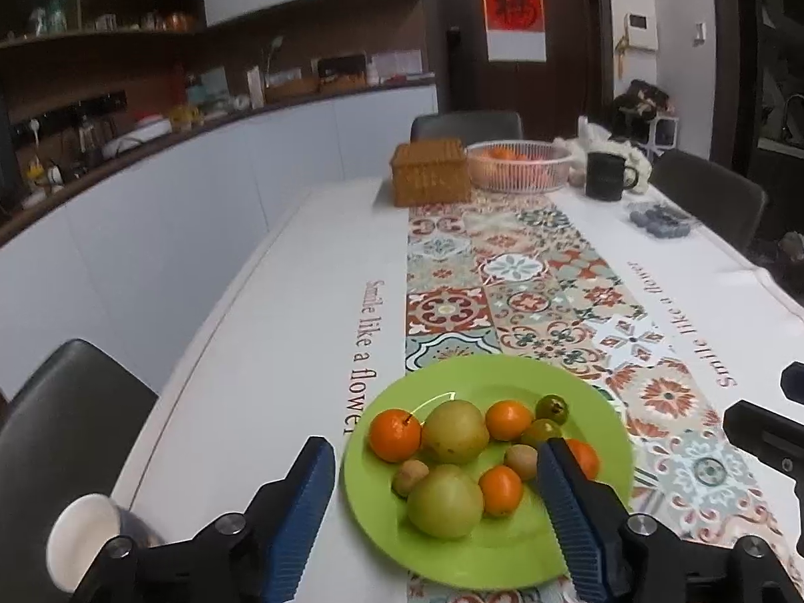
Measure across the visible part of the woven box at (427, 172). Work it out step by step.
True span ≈ 14.9 cm
Edges: (392, 175), (467, 169)
Span in pixels = √((467 − 392)² + (175 − 169)²) = 75 px
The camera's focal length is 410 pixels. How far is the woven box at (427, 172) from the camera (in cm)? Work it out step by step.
Distance from the camera = focal length × true span / span in pixels = 410 × 14.9 / 75 = 81.5 cm
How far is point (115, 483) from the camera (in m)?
0.327
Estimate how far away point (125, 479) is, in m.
0.303
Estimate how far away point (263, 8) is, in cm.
124.6
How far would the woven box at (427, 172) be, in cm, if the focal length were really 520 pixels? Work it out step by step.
Distance from the camera = focal length × true span / span in pixels = 520 × 14.9 / 75 = 103.3 cm
